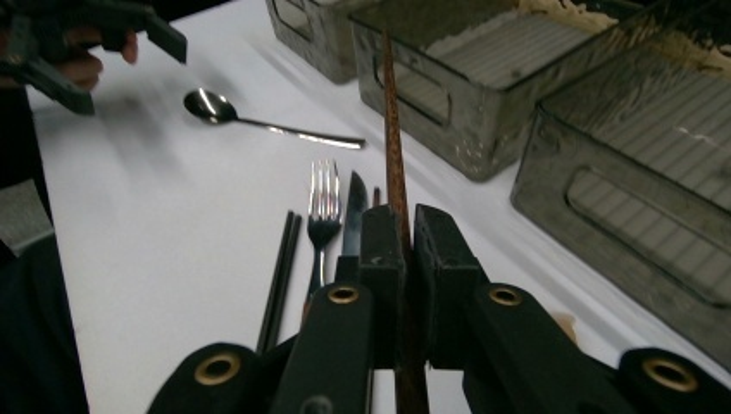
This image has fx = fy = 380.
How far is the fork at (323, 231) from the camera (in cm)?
25.3
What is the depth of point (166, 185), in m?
0.303
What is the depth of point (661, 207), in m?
0.162
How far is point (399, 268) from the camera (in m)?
0.069
